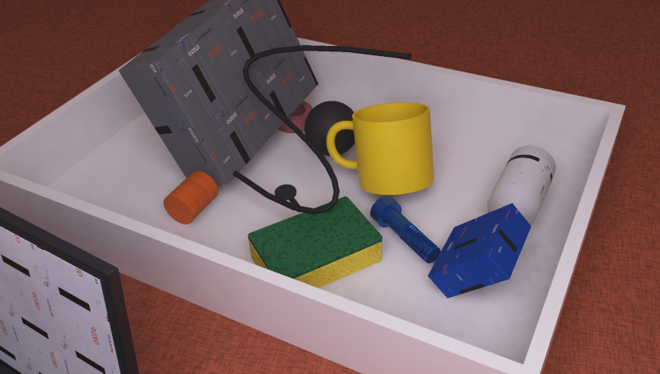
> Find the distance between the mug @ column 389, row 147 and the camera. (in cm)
67.8
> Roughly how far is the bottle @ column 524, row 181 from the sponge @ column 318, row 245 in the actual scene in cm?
22.2
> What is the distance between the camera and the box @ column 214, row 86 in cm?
71.2
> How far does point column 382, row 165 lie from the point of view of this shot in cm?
68.7
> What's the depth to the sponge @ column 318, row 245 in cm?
63.2
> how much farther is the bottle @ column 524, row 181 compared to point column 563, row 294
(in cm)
14.3
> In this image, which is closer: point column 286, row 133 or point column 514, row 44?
point column 286, row 133
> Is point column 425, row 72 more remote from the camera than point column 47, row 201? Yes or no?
Yes
